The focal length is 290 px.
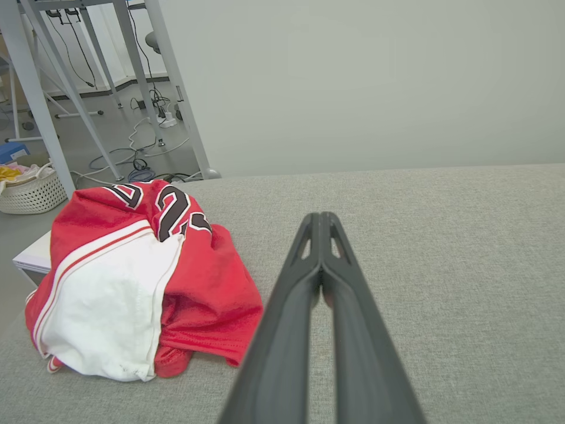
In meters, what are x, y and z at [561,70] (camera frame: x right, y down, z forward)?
(0.551, -0.280, 0.492)

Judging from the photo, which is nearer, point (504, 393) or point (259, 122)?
point (504, 393)

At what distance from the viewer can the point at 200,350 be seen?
0.227 meters

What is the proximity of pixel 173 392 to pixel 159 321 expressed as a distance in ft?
0.178

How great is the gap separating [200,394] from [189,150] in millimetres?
1461

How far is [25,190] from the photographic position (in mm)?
1101

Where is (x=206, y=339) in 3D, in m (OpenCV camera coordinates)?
(-0.060, 0.102, 0.239)

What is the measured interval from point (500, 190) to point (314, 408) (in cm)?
34.9

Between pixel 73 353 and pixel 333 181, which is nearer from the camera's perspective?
pixel 73 353

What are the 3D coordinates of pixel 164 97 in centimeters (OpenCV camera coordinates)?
(-87.9, -86.0, 218.9)

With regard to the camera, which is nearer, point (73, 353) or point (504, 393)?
point (504, 393)

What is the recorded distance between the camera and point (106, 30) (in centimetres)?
248.4

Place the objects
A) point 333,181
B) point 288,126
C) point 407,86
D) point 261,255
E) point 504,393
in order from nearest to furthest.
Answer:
point 504,393, point 261,255, point 333,181, point 407,86, point 288,126

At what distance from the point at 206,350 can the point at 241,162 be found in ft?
1.872

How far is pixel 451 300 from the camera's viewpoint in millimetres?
240

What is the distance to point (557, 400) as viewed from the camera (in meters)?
0.173

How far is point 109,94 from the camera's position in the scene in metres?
2.594

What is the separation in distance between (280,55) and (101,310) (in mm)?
530

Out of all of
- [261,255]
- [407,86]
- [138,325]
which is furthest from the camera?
[407,86]

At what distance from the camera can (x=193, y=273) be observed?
24.3 cm

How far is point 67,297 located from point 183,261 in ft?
0.316

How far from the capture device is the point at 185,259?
0.257 metres

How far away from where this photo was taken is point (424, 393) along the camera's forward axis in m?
0.194
